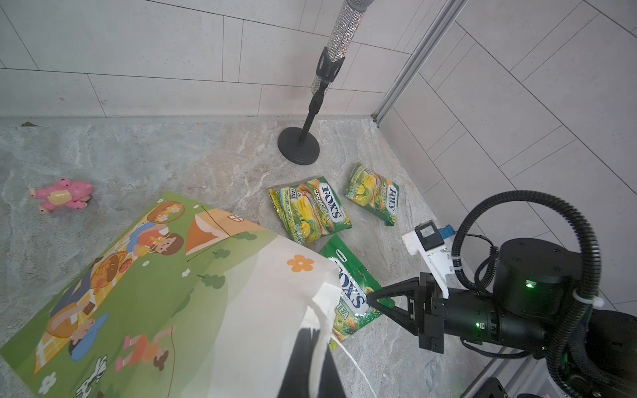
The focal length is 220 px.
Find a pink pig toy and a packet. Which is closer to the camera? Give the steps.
Pink pig toy: pixel (67, 192), depth ≈ 33.1 cm
Packet: pixel (308, 206), depth ≈ 47.7 cm
Depths: 33.1 < 47.7
Closer to the camera: pink pig toy
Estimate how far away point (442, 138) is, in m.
0.663
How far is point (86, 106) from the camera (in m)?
0.424
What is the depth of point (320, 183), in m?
0.521
